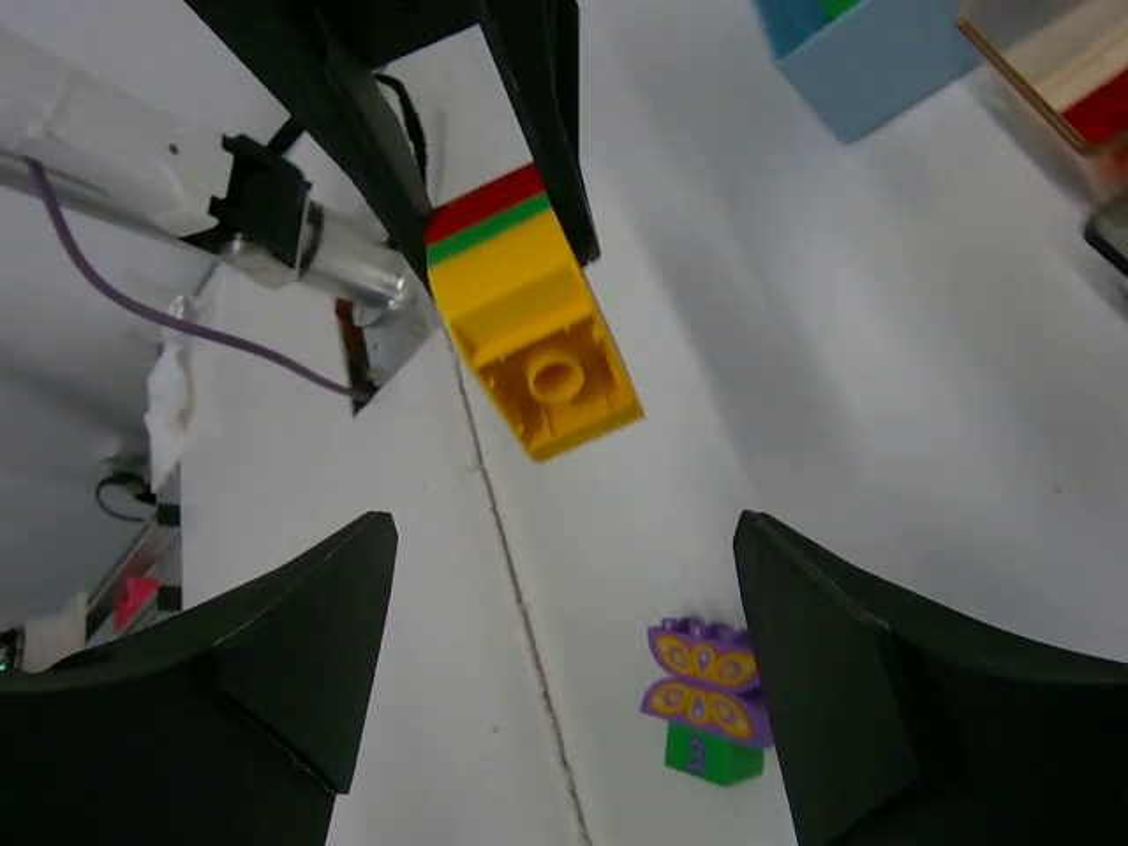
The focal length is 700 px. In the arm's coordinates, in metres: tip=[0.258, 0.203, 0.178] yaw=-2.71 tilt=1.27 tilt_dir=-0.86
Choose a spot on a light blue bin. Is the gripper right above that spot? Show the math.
Light blue bin: at (864, 62)
Going straight down, the gripper lands at: (877, 583)
Offset right in the picture ≈ 0.042 m
Offset up in the picture ≈ 0.205 m
Picture right, in the arm's axes = (cos(yaw), sin(yaw)) = (cos(-2.71), sin(-2.71)) = (-0.908, -0.418)
Picture up, in the arm's axes = (-sin(yaw), cos(yaw)) = (0.418, -0.908)
Move = offset right × picture right + offset up × picture up = 0.042 × (-0.908, -0.418) + 0.205 × (0.418, -0.908) = (0.048, -0.204) m
Goal = tip + move = (0.258, 0.203) + (0.048, -0.204) = (0.306, -0.001) m
Length of the move = √(0.048² + (-0.204)²) = 0.210 m
Lined up (within 0.02 m)? 0.210 ≥ 0.02, so no
